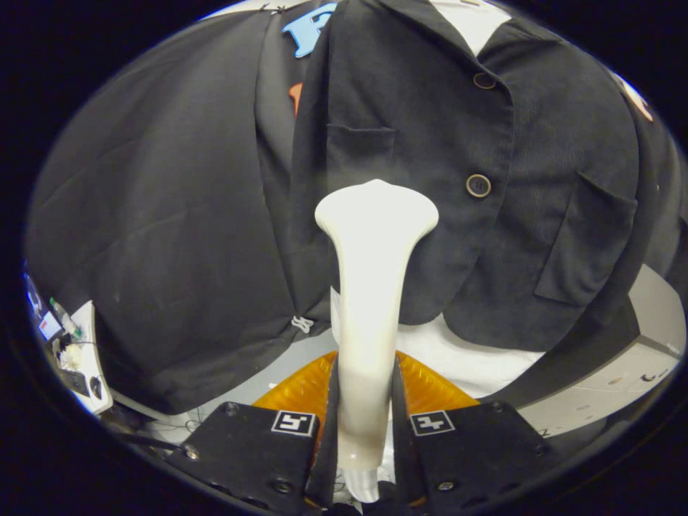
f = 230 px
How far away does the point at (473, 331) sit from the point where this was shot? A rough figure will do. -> ~23 cm
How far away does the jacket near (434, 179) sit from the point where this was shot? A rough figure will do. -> ~19 cm
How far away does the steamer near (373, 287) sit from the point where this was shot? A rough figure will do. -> ~13 cm
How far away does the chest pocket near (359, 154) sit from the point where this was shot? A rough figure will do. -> ~22 cm
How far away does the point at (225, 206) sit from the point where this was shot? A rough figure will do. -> ~72 cm
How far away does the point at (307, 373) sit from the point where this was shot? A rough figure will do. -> ~11 cm
